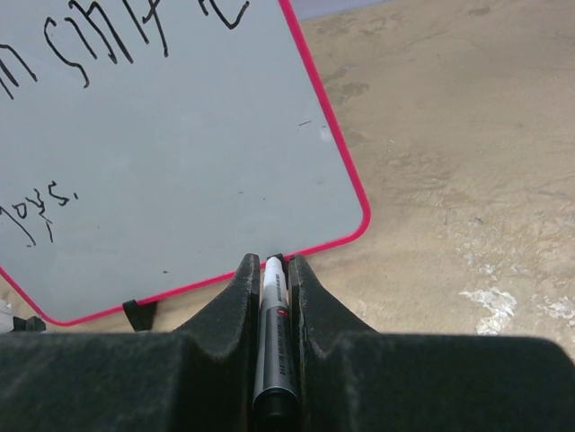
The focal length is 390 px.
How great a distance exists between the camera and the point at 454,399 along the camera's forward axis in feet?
0.102

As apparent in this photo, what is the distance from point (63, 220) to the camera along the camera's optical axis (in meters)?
0.327

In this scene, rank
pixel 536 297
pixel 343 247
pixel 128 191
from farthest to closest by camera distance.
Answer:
pixel 343 247 > pixel 128 191 > pixel 536 297

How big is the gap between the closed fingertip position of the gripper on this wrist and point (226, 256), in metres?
0.189

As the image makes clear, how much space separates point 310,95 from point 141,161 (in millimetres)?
136

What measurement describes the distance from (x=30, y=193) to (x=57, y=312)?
137 millimetres

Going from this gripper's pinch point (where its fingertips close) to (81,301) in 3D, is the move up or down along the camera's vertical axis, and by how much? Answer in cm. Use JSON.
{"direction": "down", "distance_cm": 5.6}

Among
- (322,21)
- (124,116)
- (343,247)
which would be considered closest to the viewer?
(124,116)

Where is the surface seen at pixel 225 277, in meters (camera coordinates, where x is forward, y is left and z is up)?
(0.342, 0.054, -0.054)

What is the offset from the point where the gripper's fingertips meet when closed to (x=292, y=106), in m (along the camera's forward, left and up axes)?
(0.114, -0.008, 0.101)

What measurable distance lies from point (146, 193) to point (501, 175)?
0.924ft

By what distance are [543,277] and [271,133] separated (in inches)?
8.01

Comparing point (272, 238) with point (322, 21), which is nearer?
point (272, 238)

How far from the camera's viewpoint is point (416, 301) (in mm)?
281

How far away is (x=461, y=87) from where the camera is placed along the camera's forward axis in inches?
15.21

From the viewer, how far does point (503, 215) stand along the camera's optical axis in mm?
291

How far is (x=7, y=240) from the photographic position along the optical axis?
0.345 metres

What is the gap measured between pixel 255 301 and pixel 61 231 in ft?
0.948

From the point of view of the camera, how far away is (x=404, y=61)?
44.9 centimetres

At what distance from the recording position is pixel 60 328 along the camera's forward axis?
42.2 centimetres

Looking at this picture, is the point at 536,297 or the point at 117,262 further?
the point at 117,262

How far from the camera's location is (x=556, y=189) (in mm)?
286

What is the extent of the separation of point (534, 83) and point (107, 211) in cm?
38.9

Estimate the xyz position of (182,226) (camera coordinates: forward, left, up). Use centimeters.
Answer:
(31.8, 8.6, -0.9)

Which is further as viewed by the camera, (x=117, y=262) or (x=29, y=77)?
(x=117, y=262)

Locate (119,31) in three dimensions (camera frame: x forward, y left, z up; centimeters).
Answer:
(24.8, 10.8, 11.8)

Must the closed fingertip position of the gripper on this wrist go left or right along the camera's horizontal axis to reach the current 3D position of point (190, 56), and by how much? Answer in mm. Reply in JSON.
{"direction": "left", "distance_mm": 58}
